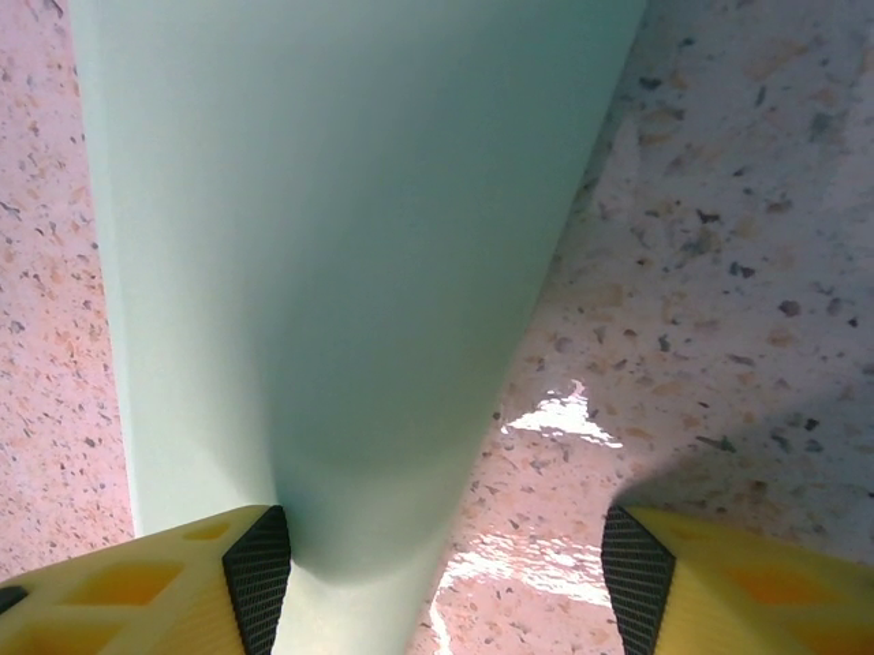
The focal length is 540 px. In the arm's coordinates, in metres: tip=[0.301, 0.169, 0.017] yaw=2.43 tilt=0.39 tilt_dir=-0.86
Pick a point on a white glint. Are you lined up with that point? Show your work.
White glint: at (556, 416)
Where the gripper would land: (468, 492)
Offset right in the picture: about 0.016 m
Offset up in the picture: about 0.022 m
Picture right, in the arm's axes = (cos(yaw), sin(yaw)) = (cos(2.43), sin(2.43)) = (-0.757, 0.653)
Picture up, in the arm's axes = (-sin(yaw), cos(yaw)) = (-0.653, -0.757)
Move = offset right * picture right + offset up * picture up = 0.016 * (-0.757, 0.653) + 0.022 * (-0.653, -0.757) = (-0.026, -0.006) m
Goal = tip + move = (0.301, 0.169) + (-0.026, -0.006) = (0.275, 0.163) m
Distance to move = sqrt((-0.026)^2 + (-0.006)^2) = 0.027 m
Lined up (within 0.02 m)? 0.027 >= 0.02, so no
